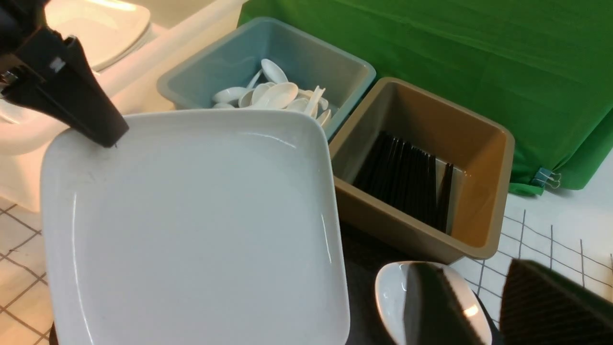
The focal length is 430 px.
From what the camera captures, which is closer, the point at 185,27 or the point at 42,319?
the point at 42,319

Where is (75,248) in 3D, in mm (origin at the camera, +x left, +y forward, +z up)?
(180, 329, -51)

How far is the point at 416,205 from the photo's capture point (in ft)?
2.150

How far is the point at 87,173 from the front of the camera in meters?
0.329

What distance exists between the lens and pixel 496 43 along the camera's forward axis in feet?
2.077

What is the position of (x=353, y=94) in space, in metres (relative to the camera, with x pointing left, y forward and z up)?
(-0.058, 0.653, 0.130)

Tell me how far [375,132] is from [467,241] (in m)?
0.251

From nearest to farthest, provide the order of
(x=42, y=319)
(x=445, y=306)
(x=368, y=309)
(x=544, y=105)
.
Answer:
(x=445, y=306), (x=42, y=319), (x=368, y=309), (x=544, y=105)

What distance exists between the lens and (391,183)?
0.678m

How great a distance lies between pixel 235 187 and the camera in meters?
0.373

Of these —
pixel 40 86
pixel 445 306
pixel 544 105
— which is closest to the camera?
pixel 445 306

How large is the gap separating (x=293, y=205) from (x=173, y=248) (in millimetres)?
107

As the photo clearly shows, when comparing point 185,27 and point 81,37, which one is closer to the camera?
point 185,27

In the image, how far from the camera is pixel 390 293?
0.517 metres

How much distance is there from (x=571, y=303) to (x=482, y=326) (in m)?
0.459

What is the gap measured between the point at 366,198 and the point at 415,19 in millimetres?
322

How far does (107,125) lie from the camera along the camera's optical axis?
30.4 cm

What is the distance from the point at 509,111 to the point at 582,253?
249 mm

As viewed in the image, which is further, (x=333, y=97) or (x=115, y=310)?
(x=333, y=97)

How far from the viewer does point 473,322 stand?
503mm

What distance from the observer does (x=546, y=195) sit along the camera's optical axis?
2.528ft

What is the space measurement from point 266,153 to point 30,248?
0.284m

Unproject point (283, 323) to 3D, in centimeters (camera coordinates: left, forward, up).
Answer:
(2.6, 36.7, -12.0)
